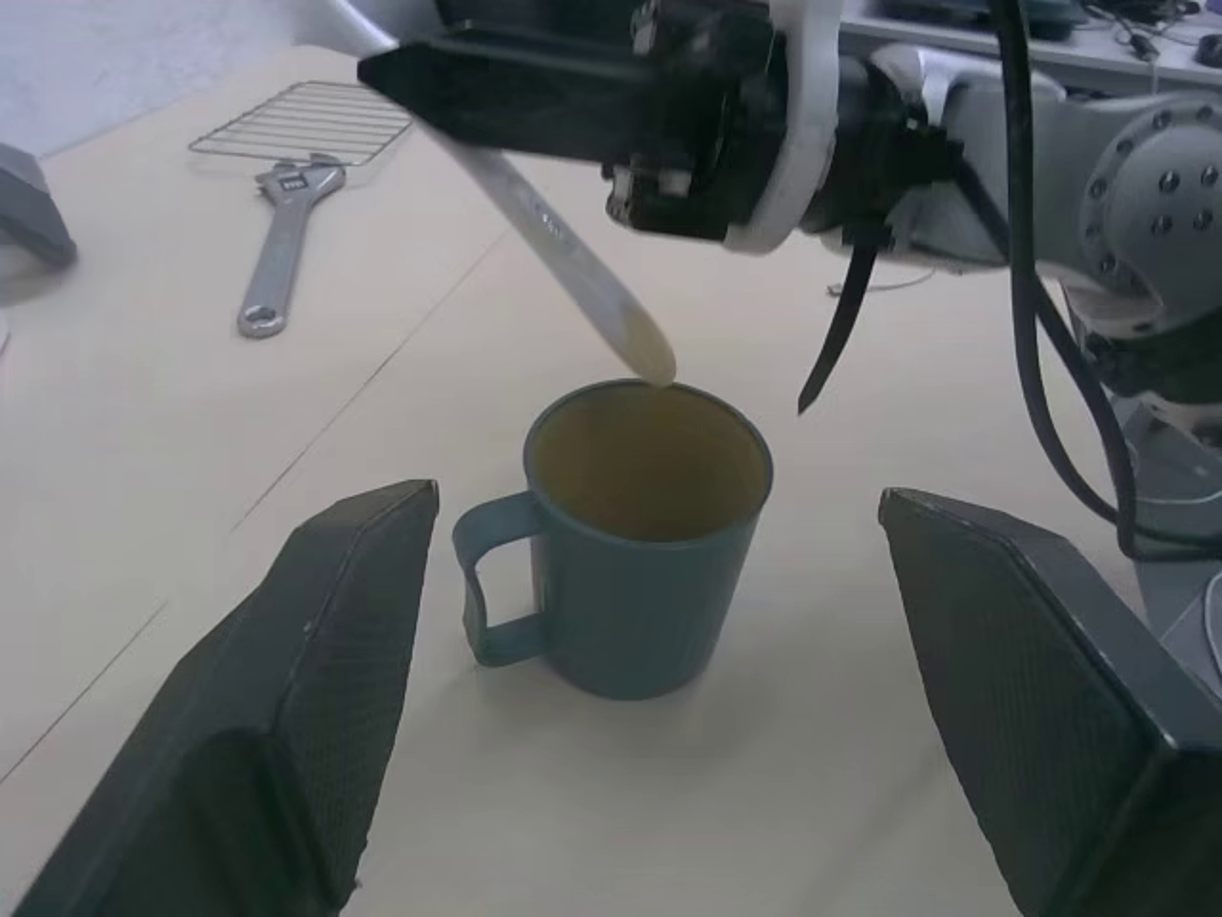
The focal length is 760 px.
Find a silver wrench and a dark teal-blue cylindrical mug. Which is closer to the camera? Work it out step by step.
Silver wrench: pixel (294, 186), depth ≈ 55.9 cm
Dark teal-blue cylindrical mug: pixel (655, 558), depth ≈ 22.4 cm
Comparison: 22.4 < 55.9
Closer: dark teal-blue cylindrical mug
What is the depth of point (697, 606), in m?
0.247
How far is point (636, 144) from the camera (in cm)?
18.1
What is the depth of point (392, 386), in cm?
41.6
